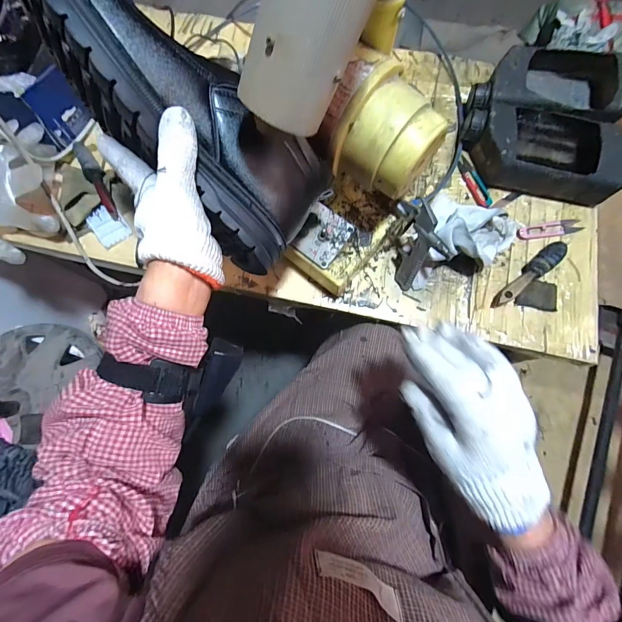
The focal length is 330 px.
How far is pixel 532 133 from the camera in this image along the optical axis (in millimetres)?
531

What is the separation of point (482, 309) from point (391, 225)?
0.594 ft

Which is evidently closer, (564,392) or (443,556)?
(443,556)

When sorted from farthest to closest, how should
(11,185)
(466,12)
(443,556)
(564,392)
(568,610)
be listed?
(466,12)
(564,392)
(11,185)
(443,556)
(568,610)

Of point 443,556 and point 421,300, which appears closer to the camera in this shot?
point 443,556

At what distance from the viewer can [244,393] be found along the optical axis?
924 mm

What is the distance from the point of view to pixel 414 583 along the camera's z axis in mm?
241

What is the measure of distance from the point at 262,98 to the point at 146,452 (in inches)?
10.76

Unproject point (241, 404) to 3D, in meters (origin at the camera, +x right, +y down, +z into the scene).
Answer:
(-0.193, 0.259, 0.916)

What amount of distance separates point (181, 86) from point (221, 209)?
94 millimetres

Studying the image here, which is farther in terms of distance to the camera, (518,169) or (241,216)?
(518,169)

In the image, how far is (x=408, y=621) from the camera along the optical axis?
0.212 meters

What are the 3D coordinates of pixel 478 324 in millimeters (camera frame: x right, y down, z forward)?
(240, 19, 475)

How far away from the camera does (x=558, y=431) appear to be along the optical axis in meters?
0.917

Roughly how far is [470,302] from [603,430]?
661 mm

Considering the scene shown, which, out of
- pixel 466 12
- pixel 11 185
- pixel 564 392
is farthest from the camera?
pixel 466 12

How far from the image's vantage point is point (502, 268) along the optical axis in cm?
49.5

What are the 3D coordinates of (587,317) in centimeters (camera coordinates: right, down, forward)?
(39.6, 0.9, 47.6)

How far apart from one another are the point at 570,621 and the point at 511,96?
0.614m

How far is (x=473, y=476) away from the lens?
25.6cm

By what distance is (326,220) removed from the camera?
0.430 meters

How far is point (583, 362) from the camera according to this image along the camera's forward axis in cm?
45.7

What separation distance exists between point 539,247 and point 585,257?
65 mm
